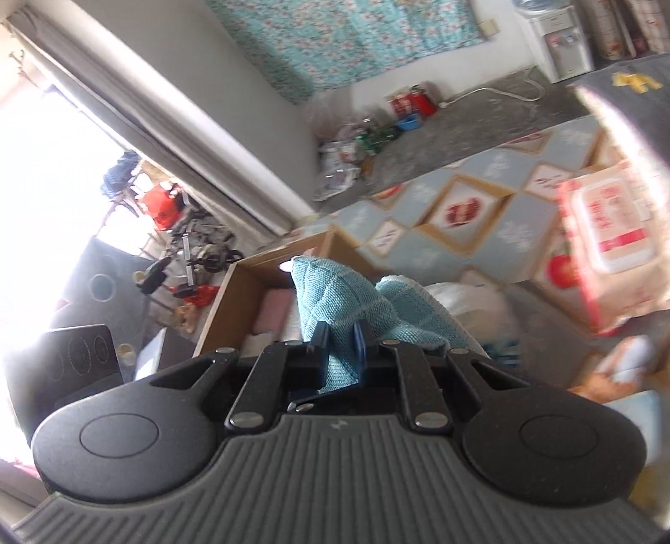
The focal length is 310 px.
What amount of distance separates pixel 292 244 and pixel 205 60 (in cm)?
158.8

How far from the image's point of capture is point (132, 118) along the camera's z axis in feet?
4.434

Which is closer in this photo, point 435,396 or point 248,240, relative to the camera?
point 435,396

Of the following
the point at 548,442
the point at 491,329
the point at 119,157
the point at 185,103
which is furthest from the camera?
the point at 119,157

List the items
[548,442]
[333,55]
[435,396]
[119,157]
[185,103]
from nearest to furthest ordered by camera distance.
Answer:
[548,442]
[435,396]
[185,103]
[333,55]
[119,157]

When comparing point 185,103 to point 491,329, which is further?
point 185,103

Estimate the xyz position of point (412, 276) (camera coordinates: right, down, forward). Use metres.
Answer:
(0.114, 0.032, 0.489)

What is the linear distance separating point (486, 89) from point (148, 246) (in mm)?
2982

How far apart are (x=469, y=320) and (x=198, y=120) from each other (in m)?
1.667

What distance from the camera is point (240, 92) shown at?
1.610 meters

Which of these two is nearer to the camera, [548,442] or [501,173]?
[548,442]

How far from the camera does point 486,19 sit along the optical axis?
115.8cm

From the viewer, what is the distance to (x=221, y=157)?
167.2 centimetres

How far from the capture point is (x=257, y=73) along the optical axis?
1.727 metres

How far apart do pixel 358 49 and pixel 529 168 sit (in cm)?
152.9

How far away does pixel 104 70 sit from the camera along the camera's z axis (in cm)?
114.4

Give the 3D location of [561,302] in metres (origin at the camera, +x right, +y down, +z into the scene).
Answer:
(0.257, 0.054, 0.296)

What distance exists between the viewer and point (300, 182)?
186.8cm

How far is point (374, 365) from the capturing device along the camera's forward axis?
0.292 feet

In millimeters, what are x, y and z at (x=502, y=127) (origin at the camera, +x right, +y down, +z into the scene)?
(762, -608, 1248)

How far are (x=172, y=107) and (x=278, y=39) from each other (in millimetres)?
751

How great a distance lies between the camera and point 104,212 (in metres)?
2.194

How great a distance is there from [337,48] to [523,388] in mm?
1930
